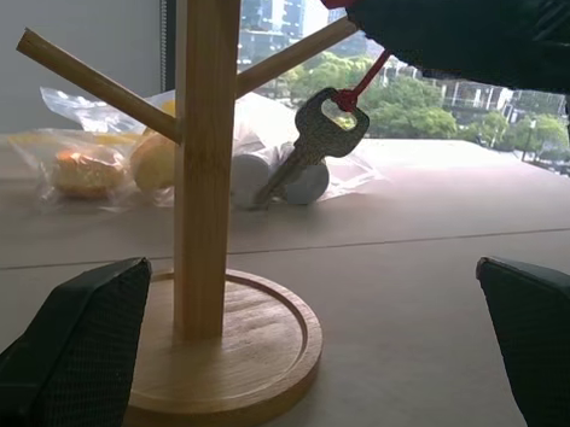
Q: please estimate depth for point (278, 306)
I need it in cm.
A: 27.6cm.
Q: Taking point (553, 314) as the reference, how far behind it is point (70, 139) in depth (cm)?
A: 37.0cm.
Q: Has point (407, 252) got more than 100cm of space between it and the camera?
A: No.
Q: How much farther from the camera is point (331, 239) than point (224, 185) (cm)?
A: 19.5cm.
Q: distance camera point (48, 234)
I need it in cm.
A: 35.4cm.
